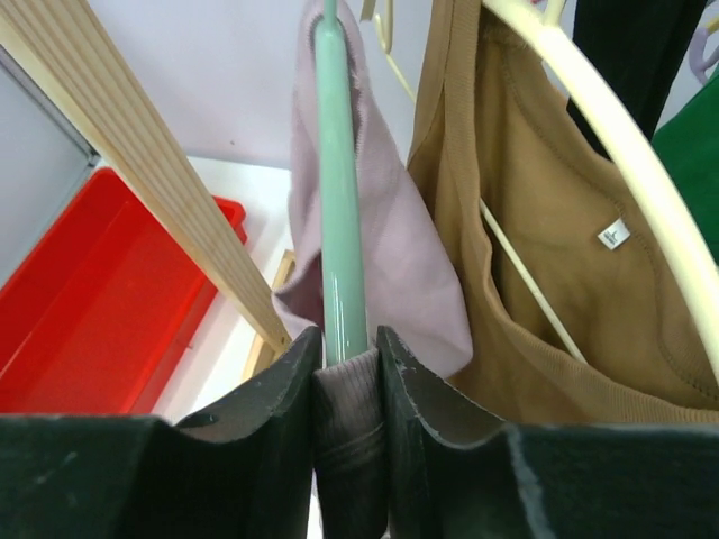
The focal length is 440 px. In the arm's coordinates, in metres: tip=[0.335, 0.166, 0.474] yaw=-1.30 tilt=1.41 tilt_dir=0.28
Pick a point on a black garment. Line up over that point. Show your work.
Black garment: pixel (635, 39)
Where the gripper would land: (348, 332)
Offset right in the picture ≈ 0.143 m
Offset up in the picture ≈ 0.151 m
Picture right, in the arm's axes = (cos(yaw), sin(yaw)) = (cos(-1.30), sin(-1.30)) = (0.267, -0.964)
Picture up, in the arm's axes = (-sin(yaw), cos(yaw)) = (0.964, 0.267)
Move = offset right · picture right + offset up · picture up = 0.143 · (0.267, -0.964) + 0.151 · (0.964, 0.267) = (0.184, -0.098) m
Target = tip + move = (0.335, 0.166) + (0.184, -0.098) = (0.519, 0.068) m
Distance to move = √(0.184² + (-0.098)²) = 0.208 m
Lined up already (within 0.02 m)? 0.208 ≥ 0.02, so no
